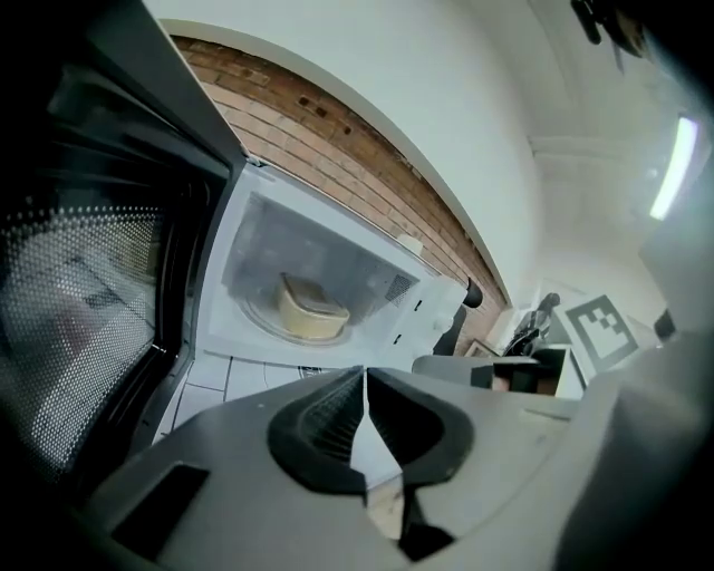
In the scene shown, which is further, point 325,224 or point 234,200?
point 325,224

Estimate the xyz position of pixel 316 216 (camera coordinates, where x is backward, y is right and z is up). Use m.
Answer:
(-0.175, -0.047, 0.075)

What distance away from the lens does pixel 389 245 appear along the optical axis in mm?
231

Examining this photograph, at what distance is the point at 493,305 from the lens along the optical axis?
5.993 ft

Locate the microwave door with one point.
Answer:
[90,280]

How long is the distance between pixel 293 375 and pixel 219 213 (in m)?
0.244

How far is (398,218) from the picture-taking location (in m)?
0.748

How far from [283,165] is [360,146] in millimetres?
306

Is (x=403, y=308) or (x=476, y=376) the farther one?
(x=403, y=308)

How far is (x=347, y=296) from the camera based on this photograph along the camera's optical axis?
0.464 m

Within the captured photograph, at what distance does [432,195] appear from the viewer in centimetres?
78.4

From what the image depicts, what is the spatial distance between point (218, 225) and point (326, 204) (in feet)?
0.365

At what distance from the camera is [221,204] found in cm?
11.1

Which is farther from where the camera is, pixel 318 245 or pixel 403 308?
pixel 318 245

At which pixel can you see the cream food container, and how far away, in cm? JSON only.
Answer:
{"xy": [307, 309], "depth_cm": 25.4}

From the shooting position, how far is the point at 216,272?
14.9 cm

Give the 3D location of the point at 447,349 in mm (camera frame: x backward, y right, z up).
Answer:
(-1137, 668, -487)

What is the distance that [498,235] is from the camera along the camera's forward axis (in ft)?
3.298

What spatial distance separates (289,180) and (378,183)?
2.002 ft
